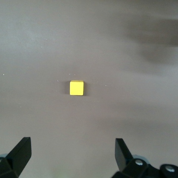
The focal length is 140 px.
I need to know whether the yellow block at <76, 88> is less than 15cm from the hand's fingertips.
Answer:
no
